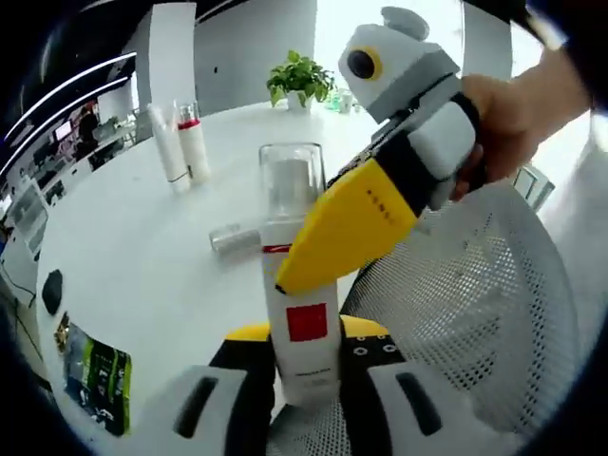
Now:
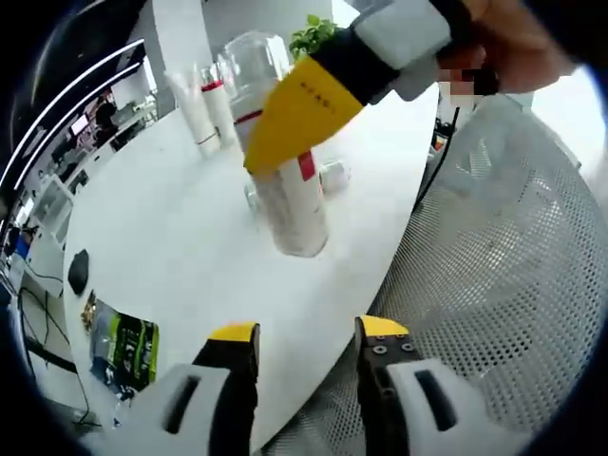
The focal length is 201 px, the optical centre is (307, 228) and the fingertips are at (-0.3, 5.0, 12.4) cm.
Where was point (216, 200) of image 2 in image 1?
[183, 240]
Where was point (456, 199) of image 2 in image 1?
[421, 235]
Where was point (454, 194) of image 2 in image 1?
[420, 232]
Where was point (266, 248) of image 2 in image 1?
[226, 291]
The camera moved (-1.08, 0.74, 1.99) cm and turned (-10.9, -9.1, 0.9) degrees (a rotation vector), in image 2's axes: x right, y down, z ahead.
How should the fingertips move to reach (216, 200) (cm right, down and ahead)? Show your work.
In image 1: (183, 240)
Lens distortion: too large to triangulate
Estimated depth ≈ 24.8 cm
Right of the camera ≈ -12.2 cm
Down from the camera ≈ -3.6 cm
Offset = (right, down, depth) − fingertips = (-12.2, -3.6, 24.8) − (-0.3, 5.0, 12.4) = (-11.9, -8.6, 12.4) cm
Is that point where the fingertips would close? no
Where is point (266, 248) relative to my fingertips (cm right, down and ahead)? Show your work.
In image 1: (226, 291)
Lens distortion: small
Corrected for the turn = (226, 291) rotated by (10.9, 9.1, -0.9) degrees = (264, 250)
Disparity in x = 264 − 266 = -2 px, too small to triangulate
Estimated depth ≈ 19.5 cm
Right of the camera = (x − centre x) × depth ÷ focal length = (266 − 307) × 19.5 ÷ 201 = -4.0 cm
Down from the camera = (y − centre y) × depth ÷ focal length = (248 − 228) × 19.5 ÷ 201 = 1.9 cm
Offset = (right, down, depth) − fingertips = (-4.0, 1.9, 19.5) − (-0.3, 5.0, 12.4) = (-3.7, -3.1, 7.1) cm
Is that point where the fingertips would close? no
